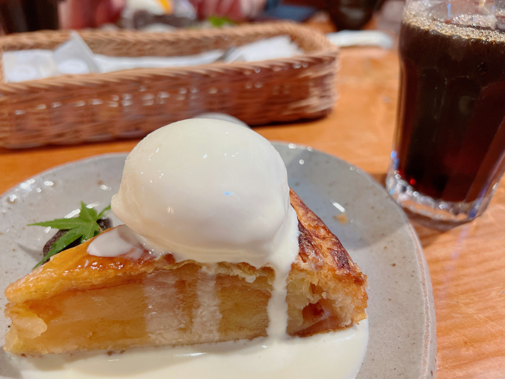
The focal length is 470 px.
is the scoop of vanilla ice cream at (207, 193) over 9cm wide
no

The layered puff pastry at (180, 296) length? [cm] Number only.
12

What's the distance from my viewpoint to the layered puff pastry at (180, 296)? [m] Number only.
0.16

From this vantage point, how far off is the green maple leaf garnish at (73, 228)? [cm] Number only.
17

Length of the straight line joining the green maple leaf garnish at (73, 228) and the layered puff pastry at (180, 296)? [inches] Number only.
2

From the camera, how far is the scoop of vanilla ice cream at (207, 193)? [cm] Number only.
14

